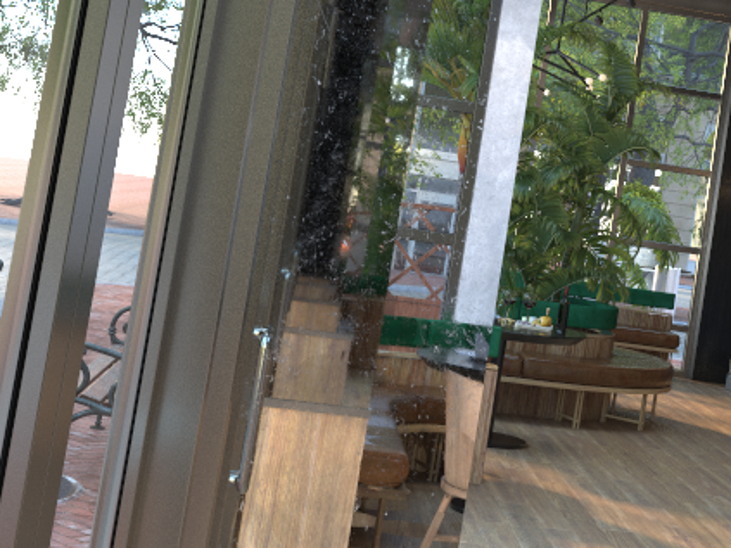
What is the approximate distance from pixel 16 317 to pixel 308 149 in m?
1.60

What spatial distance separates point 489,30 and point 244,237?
50cm

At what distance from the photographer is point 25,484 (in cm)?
89

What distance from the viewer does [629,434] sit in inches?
438

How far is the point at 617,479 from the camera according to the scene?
9174mm

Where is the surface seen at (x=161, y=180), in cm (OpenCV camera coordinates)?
(-18, -9, 145)

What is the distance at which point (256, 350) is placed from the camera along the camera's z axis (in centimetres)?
245

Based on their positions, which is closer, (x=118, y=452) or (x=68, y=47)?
(x=68, y=47)

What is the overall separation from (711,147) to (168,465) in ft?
48.0

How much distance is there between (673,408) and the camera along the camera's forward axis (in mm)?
12989

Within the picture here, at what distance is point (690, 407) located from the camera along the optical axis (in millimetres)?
13273

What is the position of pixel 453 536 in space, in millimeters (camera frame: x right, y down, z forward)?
(143, 409, 2476)

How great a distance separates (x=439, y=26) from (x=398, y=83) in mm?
112

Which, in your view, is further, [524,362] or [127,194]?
[524,362]

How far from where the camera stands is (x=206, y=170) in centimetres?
164

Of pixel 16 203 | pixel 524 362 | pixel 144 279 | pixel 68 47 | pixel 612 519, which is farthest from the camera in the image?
pixel 524 362

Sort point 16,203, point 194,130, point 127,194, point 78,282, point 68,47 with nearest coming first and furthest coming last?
point 16,203 < point 68,47 < point 78,282 < point 127,194 < point 194,130

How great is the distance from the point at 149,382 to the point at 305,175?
2.95ft

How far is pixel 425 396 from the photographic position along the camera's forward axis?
8.08 ft

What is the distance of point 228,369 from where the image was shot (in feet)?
7.82

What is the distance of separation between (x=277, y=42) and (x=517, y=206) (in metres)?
9.75

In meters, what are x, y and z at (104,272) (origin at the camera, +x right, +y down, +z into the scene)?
(-0.19, 0.00, 1.17)

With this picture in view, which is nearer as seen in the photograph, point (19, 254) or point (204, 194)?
point (19, 254)
